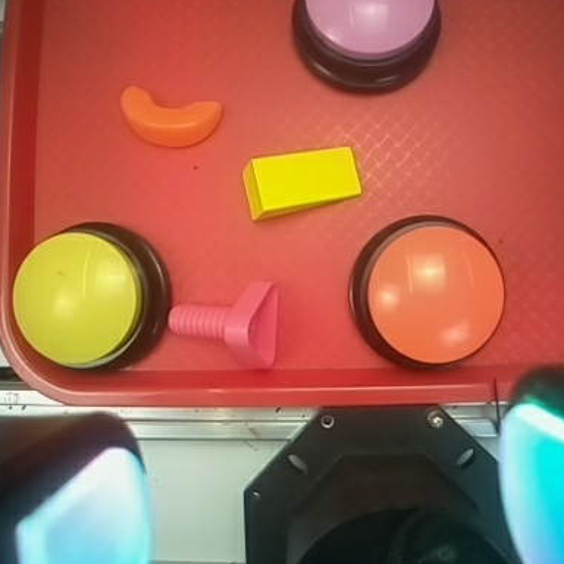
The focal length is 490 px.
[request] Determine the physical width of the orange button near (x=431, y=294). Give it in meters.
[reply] 0.082m
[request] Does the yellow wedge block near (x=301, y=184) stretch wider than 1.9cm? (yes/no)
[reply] yes
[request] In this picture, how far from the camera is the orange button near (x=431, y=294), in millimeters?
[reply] 253mm
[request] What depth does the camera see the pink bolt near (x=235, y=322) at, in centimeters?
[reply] 24.6cm
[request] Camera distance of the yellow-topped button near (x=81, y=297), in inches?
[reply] 10.1in
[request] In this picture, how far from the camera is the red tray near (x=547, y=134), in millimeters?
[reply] 287mm
